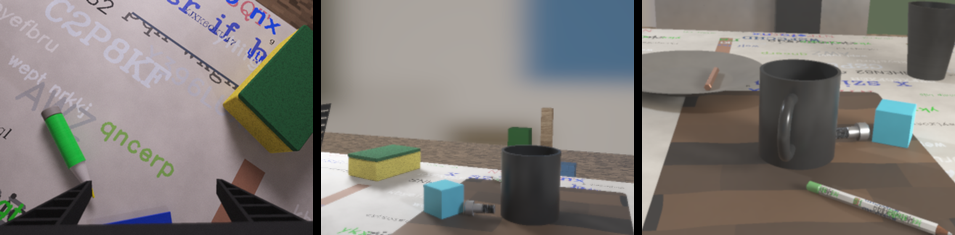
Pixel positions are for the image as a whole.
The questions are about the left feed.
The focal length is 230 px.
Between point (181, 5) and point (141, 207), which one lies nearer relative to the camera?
point (141, 207)

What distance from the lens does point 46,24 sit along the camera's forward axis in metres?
0.23

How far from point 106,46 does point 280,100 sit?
17.7 cm

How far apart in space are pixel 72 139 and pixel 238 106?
6.11 inches

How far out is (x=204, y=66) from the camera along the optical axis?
0.25 meters

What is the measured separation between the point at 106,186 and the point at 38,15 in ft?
0.60

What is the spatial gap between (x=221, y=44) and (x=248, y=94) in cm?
8.1

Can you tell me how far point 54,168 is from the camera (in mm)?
201

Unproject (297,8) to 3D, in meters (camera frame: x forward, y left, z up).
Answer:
(1.273, -0.794, 0.615)

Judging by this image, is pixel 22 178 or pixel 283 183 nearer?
pixel 22 178

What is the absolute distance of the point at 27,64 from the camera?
0.710 ft

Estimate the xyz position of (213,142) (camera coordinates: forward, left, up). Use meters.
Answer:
(0.229, -0.058, -0.026)

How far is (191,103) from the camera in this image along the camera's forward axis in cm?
23.5

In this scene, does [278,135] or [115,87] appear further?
[115,87]

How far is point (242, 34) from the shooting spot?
0.26 m

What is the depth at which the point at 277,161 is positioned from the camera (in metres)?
0.24

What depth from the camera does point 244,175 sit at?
227 mm
